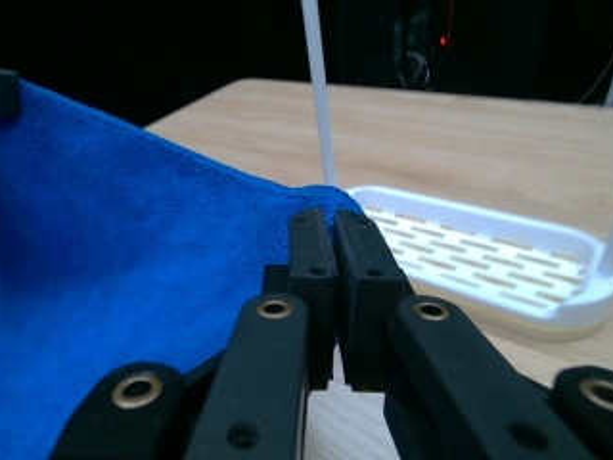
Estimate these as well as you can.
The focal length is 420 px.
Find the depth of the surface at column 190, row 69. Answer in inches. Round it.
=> 51in
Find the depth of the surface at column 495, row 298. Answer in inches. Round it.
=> 8in
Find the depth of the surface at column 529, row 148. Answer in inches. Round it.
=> 14in
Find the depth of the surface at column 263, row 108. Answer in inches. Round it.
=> 21in
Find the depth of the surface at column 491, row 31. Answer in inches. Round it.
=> 61in
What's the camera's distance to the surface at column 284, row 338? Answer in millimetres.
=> 63mm
